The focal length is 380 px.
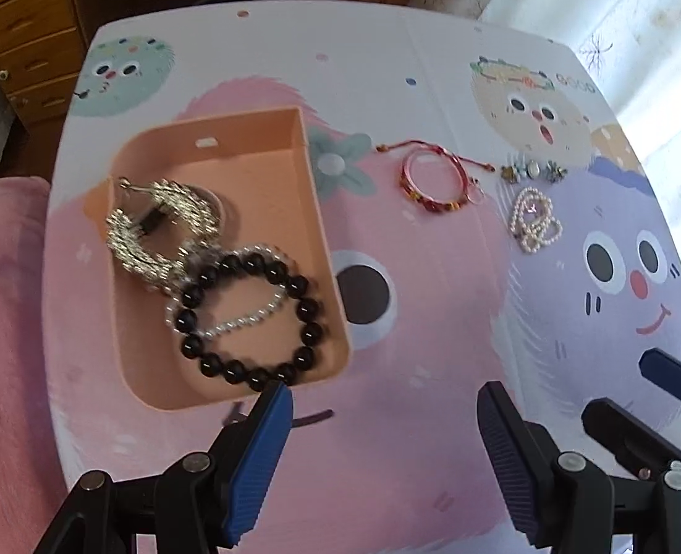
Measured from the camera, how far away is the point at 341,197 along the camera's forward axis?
281 mm

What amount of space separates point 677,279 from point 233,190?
1.672 ft

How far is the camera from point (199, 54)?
1.001 feet

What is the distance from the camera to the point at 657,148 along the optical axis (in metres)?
0.356

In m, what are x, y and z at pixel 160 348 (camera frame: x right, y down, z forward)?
(-0.115, 0.044, 0.218)

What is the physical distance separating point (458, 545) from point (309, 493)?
11.7 centimetres

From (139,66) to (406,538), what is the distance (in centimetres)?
45.8

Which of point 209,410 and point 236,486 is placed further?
point 209,410

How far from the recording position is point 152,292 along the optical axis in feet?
0.744

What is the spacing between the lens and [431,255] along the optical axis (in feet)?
0.916

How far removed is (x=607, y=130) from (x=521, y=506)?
1.714 feet

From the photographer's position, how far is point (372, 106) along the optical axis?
0.317 metres

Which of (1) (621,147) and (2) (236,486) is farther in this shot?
(1) (621,147)

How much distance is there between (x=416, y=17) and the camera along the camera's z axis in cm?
38.1

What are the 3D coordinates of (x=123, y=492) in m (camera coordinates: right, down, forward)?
(-0.053, 0.050, 0.069)

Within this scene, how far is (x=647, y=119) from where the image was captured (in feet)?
1.179

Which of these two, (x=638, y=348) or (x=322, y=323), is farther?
(x=638, y=348)
